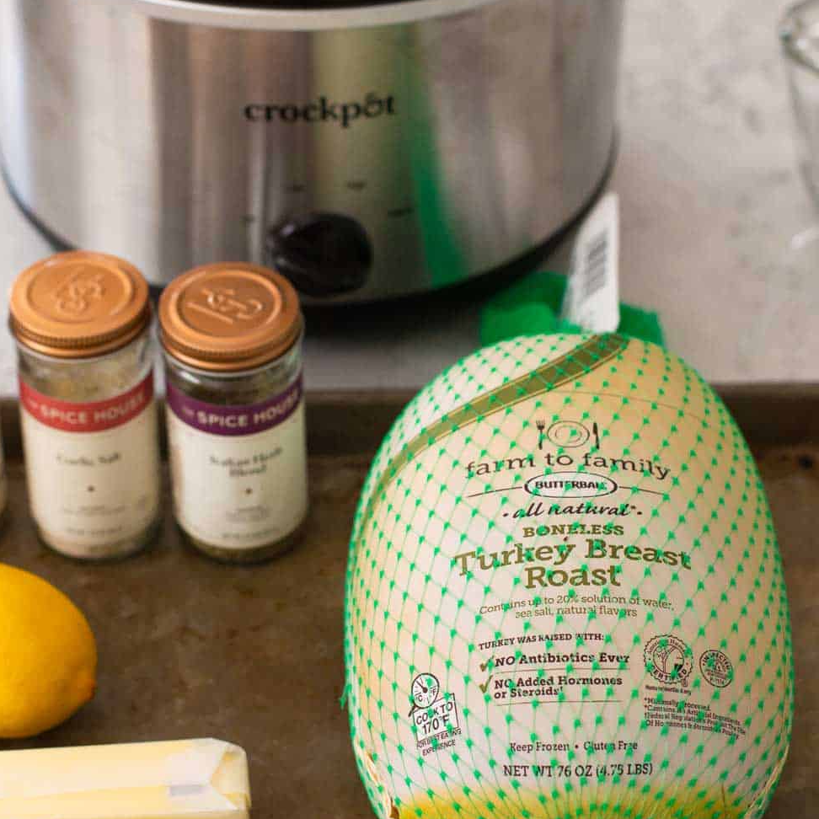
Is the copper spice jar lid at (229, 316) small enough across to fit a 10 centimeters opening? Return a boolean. true
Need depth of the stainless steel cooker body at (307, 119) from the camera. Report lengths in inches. The stainless steel cooker body at (307, 119) sits about 35.2 inches away.
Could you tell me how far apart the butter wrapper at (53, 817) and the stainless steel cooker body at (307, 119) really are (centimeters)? Looks like 27.1 centimeters.
